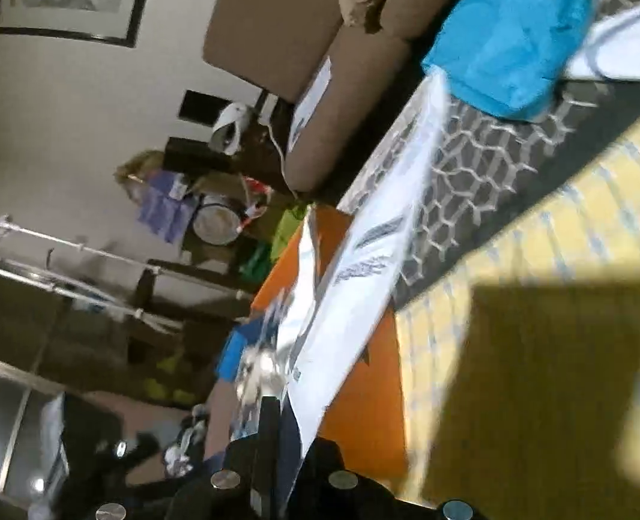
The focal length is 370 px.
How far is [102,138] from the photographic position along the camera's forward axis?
178.3 cm

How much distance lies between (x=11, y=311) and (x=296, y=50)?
182.7 centimetres

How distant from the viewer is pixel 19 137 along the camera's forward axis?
167.8 centimetres

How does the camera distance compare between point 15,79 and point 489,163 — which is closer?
point 489,163

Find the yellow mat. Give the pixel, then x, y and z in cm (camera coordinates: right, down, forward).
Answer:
(558,392), at (14.0, 6.9, 17.1)

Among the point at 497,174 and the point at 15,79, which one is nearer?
the point at 497,174

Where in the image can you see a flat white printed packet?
(372, 266)

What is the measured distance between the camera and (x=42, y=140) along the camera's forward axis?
1.723 meters

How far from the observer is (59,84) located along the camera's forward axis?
5.007ft

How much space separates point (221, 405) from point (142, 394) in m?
0.770

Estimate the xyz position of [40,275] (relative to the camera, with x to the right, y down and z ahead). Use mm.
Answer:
(-965, 21, 1023)

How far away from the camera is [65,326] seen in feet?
4.910

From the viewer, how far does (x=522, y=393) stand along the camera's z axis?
195mm

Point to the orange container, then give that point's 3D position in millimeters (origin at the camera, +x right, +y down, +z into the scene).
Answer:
(366, 398), at (41, 116, 297)

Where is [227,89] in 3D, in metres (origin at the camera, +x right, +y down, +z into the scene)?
(-0.425, -0.850, 1.648)

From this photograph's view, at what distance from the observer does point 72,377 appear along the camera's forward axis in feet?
4.524

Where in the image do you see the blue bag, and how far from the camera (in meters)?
(510, 44), 0.263 meters

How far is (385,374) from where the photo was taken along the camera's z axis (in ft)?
1.049

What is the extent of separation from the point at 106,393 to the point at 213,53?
5.076 ft

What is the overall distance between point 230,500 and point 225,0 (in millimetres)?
1701

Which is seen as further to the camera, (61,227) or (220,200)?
(61,227)
